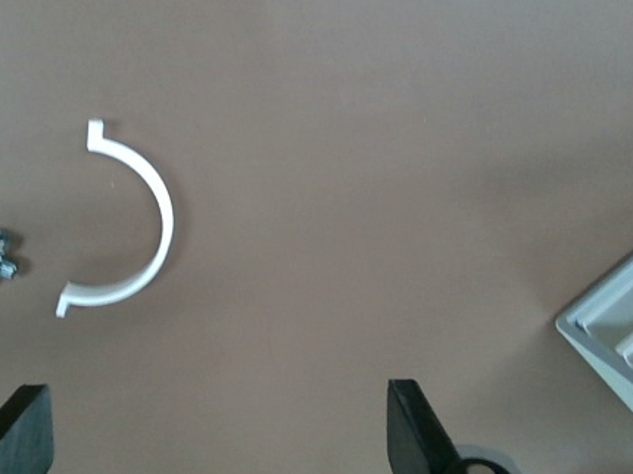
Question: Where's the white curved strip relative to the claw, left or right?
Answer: left

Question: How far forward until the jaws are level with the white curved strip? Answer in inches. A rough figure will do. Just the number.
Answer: 16

